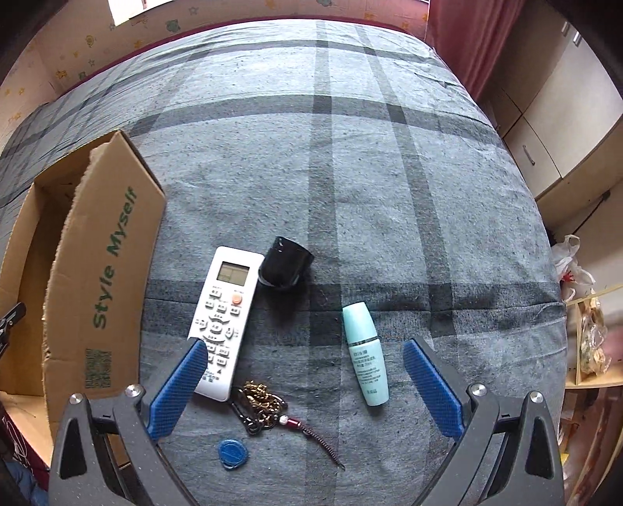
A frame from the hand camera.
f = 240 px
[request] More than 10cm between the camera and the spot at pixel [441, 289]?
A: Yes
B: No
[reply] A
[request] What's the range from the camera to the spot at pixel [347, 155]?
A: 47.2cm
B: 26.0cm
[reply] B
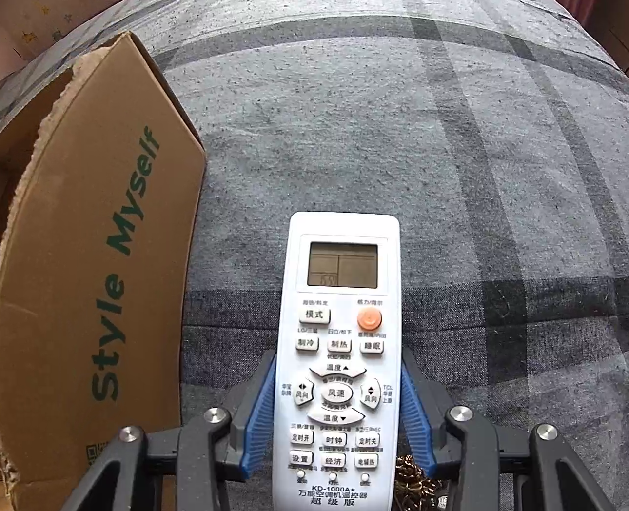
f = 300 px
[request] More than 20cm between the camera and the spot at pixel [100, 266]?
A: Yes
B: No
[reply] B
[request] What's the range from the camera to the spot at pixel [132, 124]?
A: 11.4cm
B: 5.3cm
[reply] A
